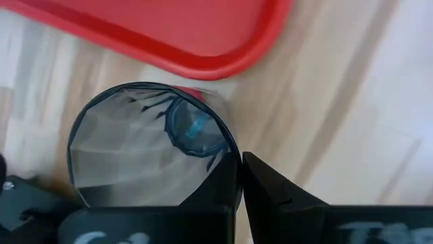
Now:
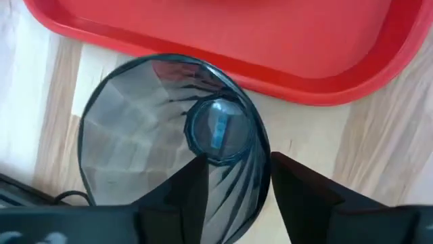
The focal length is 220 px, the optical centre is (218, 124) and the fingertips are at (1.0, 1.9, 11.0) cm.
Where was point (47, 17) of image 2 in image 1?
out of view
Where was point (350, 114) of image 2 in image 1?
[237, 85]
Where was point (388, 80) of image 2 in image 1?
[263, 55]
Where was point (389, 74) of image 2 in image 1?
[263, 51]
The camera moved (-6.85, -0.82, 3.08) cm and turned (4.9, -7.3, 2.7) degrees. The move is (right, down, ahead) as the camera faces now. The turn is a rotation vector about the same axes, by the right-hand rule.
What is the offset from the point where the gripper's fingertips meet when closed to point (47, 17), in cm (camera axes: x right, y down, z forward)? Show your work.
In image 1: out of view, so can't triangulate
Depth by eye ~ 21.3 cm
Right of the camera ~ -16.8 cm
Down from the camera ~ -10.5 cm
From the fingertips = (right, down, depth) - fingertips = (-16.8, -10.5, 21.3) - (1.0, 1.9, 11.0) = (-17.8, -12.4, 10.3) cm
Is that point where the fingertips would close? no
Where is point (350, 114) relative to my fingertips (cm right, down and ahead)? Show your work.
In image 1: (237, 85)
Lens distortion: small
Without the rotation = (237, 85) rotated by (-4.9, 7.3, -2.7) degrees = (264, 102)
Shift in x = 264 - 350 = -86 px
Pixels from centre = 264 - 218 = 46 px
Depth = (focal length * move right - pixels from centre * move ahead) / shift = (220 * (-6.85) - 46 * 3.08) / (-86) = (-1507 - 141.68) / (-86) = -1648.68 / (-86) = 19.2 cm
Right of the camera = (x - centre x) * depth / focal length = (350 - 218) * 19.2 / 220 = 11.5 cm
Down from the camera = (y - centre y) * depth / focal length = (114 - 124) * 19.2 / 220 = -0.9 cm
From the fingertips = (right, down, depth) - fingertips = (11.5, -0.9, 19.2) - (1.0, 1.9, 11.0) = (10.5, -2.8, 8.2) cm
Is that point where the fingertips would close? no
